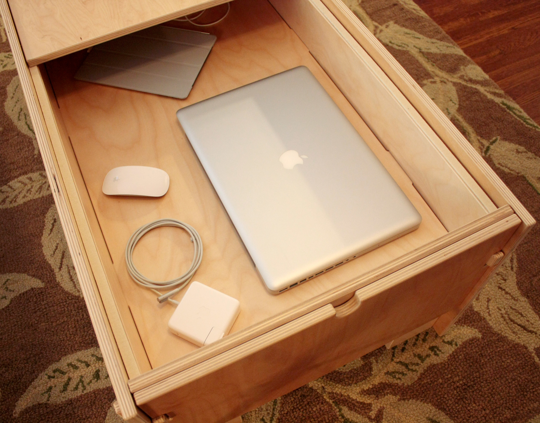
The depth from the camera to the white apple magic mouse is 112 cm.
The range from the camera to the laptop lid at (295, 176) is 109 cm.
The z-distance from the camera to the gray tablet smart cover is 127 cm.
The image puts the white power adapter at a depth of 101 cm.
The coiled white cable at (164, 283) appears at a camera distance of 104 cm.
